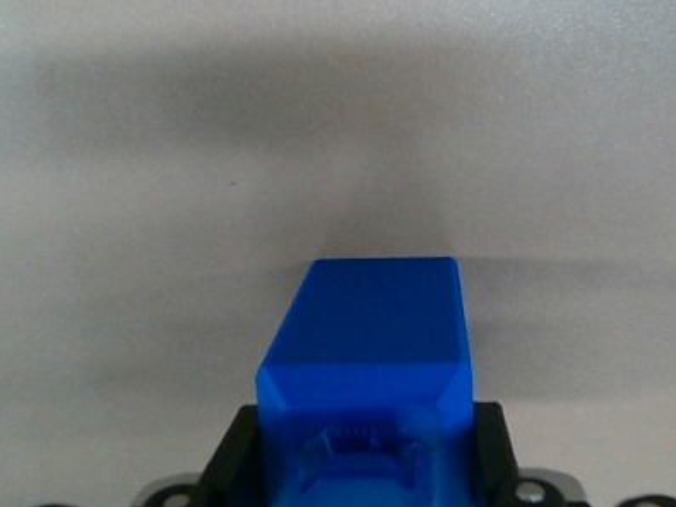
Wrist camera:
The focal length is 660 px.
Question: Can you tell how far the surface at x=329, y=76 is from the camera?
Answer: 18.9 cm

Question: depth from camera for the surface at x=353, y=113
Answer: 19.2 cm

Question: Estimate how far from the lens the surface at x=214, y=381 is.
Answer: 22.6 cm

Question: What depth would a depth sensor at the camera report for the surface at x=48, y=470?
Answer: 24.6 cm

Question: Is the camera more than 20 cm away from the surface at x=469, y=490? Reply YES or NO.
Answer: NO

Question: The surface at x=620, y=309 — depth?
Answer: 20.0 cm

Question: is the surface at x=438, y=31 closer than 40 cm to the camera
Reply YES or NO.
Answer: YES

Question: How much is the distance from the surface at x=438, y=31 to the surface at x=48, y=470?
Answer: 19.7 cm

